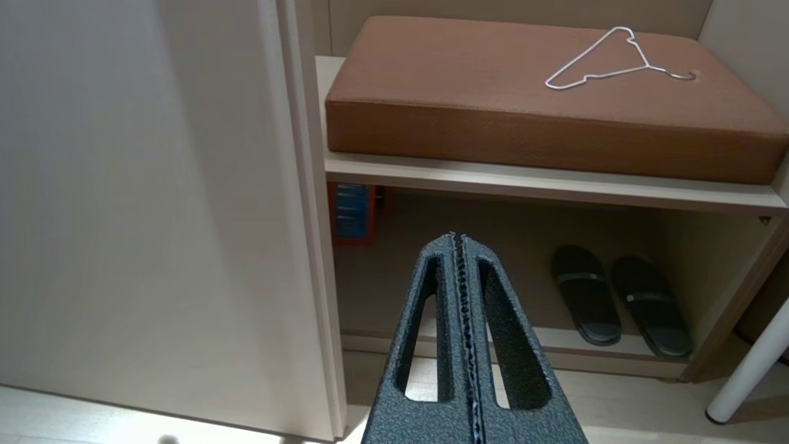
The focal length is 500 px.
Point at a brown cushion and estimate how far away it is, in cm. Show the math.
Position in the image: (441, 95)
Opposite edges: (335, 80), (777, 114)
Size in the image = sqrt((777 - 335)**2 + (114 - 80)**2) = 443 px
Physical size ~ 65.5 cm
Depth = focal length * physical size / size in the image = 500 * 65.5 / 443 = 73.9 cm
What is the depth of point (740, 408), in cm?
95.0
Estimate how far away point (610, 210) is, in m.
1.263
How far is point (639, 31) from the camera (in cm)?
104.5
